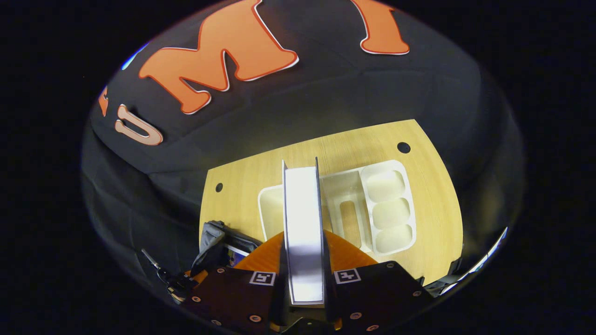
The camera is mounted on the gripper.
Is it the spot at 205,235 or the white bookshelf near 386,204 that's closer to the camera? the white bookshelf near 386,204
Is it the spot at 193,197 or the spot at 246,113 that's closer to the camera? the spot at 246,113
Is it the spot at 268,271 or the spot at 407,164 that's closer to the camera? the spot at 268,271
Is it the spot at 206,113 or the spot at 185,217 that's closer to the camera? the spot at 206,113
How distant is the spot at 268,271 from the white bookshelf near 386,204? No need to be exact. 30 cm
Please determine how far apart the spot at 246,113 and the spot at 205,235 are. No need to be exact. 59 cm
